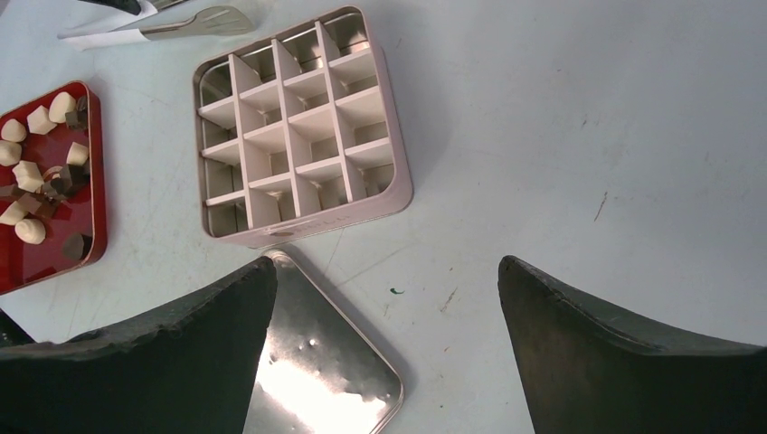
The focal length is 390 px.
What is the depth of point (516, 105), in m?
0.341
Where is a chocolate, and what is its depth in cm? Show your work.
Pixel: (36, 172)
Endpoints: (21, 161), (34, 191)
Apparent size = sqrt((34 - 21)**2 + (191 - 161)**2) = 33 px
True size ~ 4.2 cm
Distance = focal length * true size / apparent size = 390 * 4.2 / 33 = 49.6 cm
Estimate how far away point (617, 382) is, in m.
0.072
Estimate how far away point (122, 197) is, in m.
0.449
